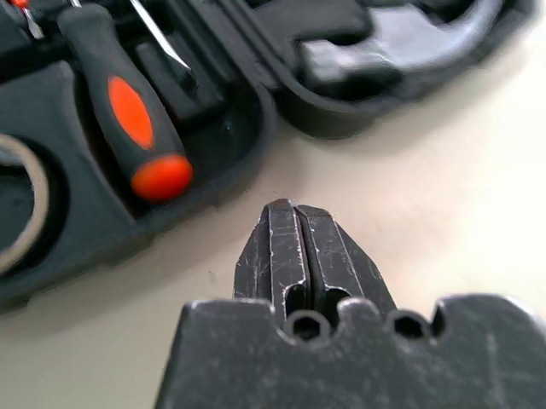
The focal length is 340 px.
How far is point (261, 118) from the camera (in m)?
0.13
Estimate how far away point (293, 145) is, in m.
0.15
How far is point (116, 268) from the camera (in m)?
0.12
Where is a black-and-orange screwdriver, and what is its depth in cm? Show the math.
Location: (139, 131)
Edge pixels: (94, 113), (150, 85)
Span in the image = sqrt((150 - 94)**2 + (113 - 85)**2) = 63 px
True span ~ 2.5 cm
Depth = focal length * true span / span in the image = 340 * 2.5 / 63 = 13.5 cm
